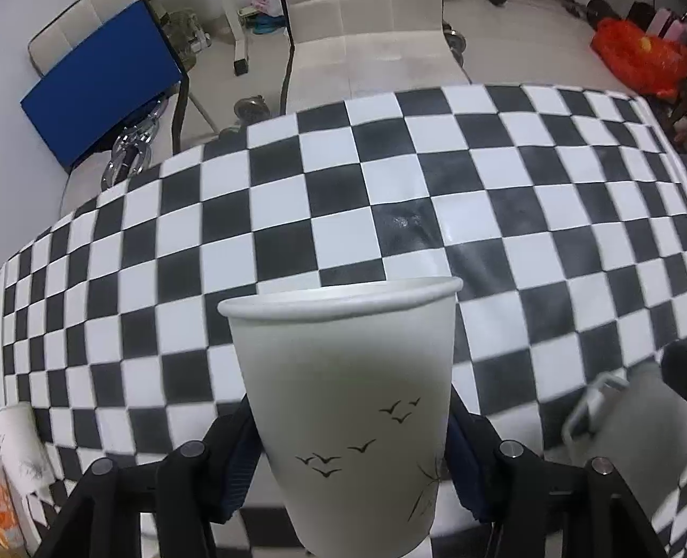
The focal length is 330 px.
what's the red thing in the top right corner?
looks like a plastic bag
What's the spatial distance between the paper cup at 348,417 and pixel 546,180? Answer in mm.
281 mm.
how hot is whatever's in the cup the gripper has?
Can't tell the temperature of its contents from a photo.
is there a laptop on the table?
no, none in view
